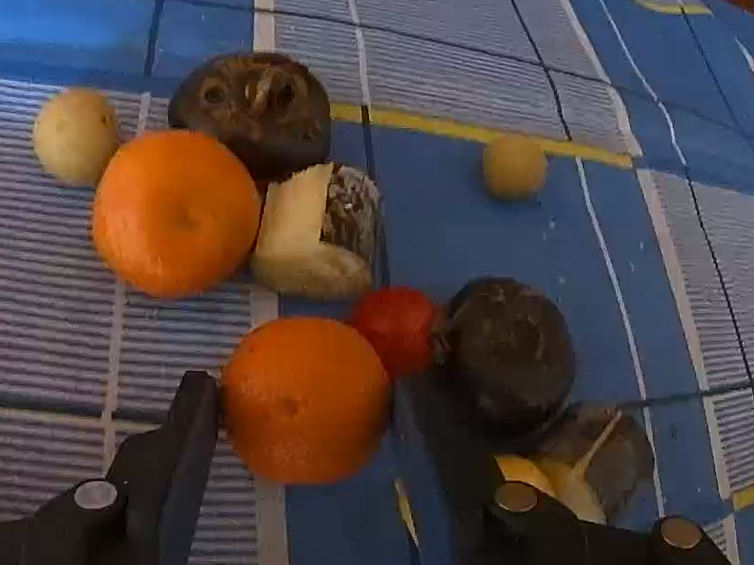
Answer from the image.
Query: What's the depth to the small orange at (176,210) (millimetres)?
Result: 127
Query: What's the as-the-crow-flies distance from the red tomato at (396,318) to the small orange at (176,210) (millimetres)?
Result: 60
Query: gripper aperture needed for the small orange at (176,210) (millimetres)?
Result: 40
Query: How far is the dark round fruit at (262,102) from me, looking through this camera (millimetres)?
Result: 160
